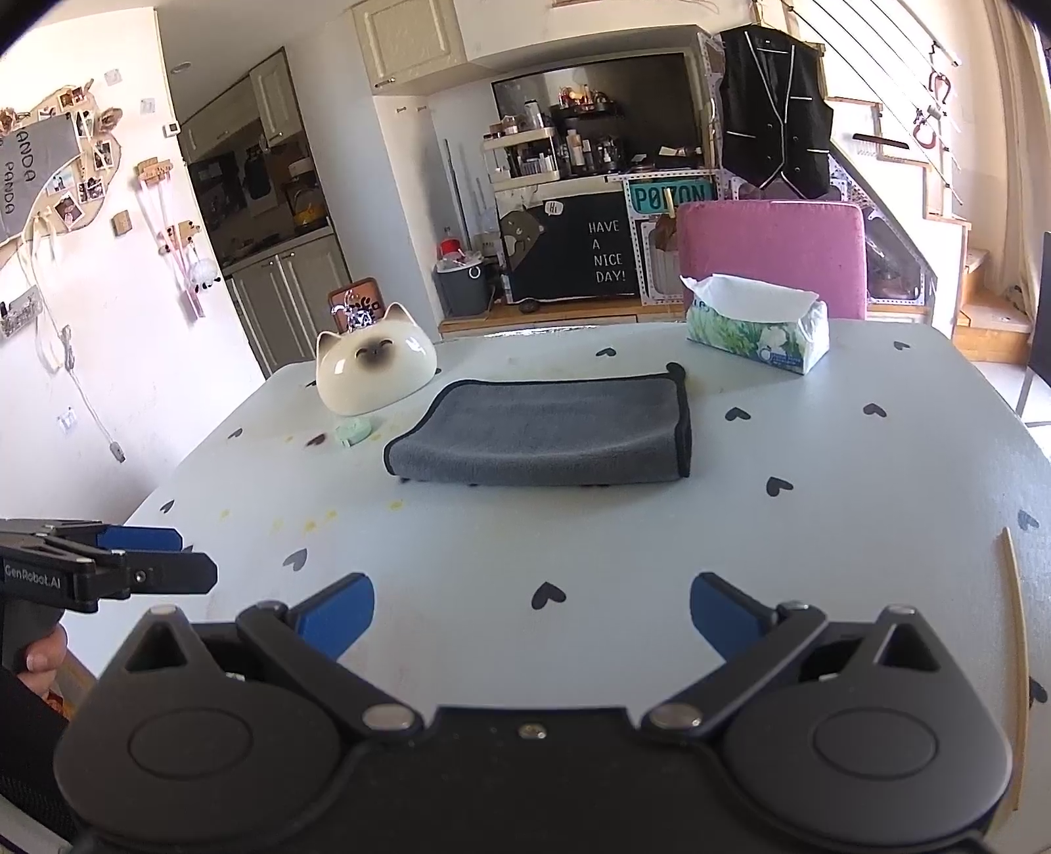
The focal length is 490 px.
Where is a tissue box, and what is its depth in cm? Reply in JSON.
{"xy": [760, 321], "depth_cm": 48.6}
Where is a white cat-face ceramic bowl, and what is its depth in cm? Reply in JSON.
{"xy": [374, 366], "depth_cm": 60.5}
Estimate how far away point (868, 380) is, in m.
0.467
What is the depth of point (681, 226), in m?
1.614
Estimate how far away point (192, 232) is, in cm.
103.8
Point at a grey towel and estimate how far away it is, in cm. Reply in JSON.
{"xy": [578, 431], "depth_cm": 48.2}
